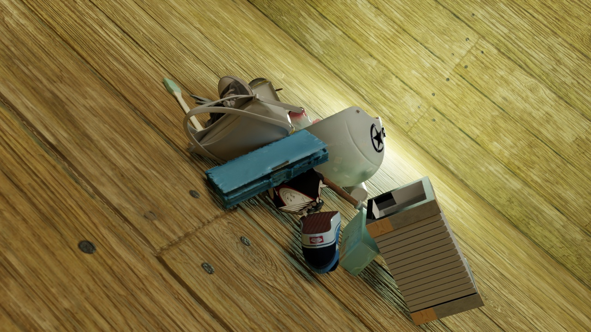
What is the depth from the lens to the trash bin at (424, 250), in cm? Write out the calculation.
Edges: (391, 190), (449, 315)
True size across the line of sight ≈ 29.5 cm
Size in the image = √((449 - 391)² + (315 - 190)²) = 138 px
Focal length ≈ 420 px
Depth = focal length × true size / size in the image = 420 × 29.5 / 138 = 89.8 cm
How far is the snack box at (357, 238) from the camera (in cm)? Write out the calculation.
Edges: (359, 210), (359, 273)
True size across the line of sight ≈ 13.8 cm
Size in the image = 273 - 210 = 63 px
Depth = focal length × true size / size in the image = 420 × 13.8 / 63 = 92.0 cm
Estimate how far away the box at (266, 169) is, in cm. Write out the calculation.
Edges: (214, 191), (322, 141)
True size across the line of sight ≈ 22.8 cm
Size in the image = √((322 - 214)² + (191 - 141)²) = 119 px
Depth = focal length × true size / size in the image = 420 × 22.8 / 119 = 80.5 cm
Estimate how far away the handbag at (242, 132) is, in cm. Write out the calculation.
Edges: (190, 146), (303, 109)
True size across the line of sight ≈ 23.2 cm
Size in the image = √((303 - 190)² + (146 - 109)²) = 119 px
Depth = focal length × true size / size in the image = 420 × 23.2 / 119 = 81.9 cm
